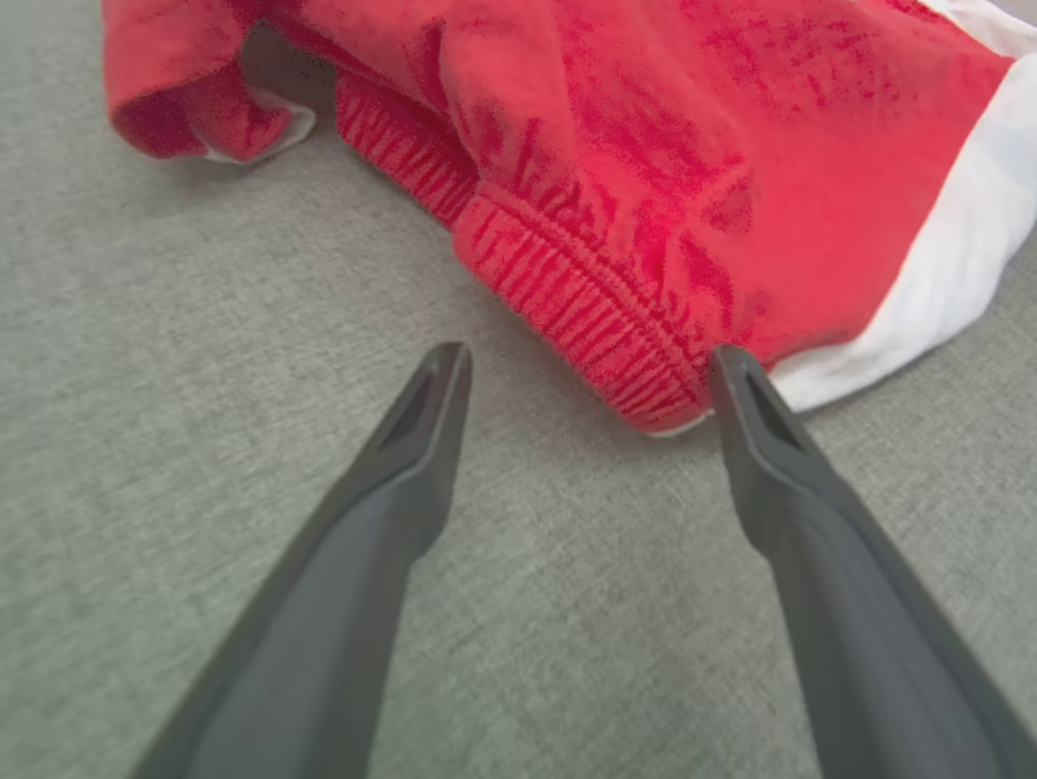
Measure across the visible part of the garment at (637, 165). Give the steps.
Real size ≈ 22.5 cm
Edge pixels: (104, 41), (1010, 253)
Size in the image = √((1010 - 104)² + (253 - 41)²) = 930 px
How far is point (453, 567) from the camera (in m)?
0.110
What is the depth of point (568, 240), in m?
0.111
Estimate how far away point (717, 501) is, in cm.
12.7
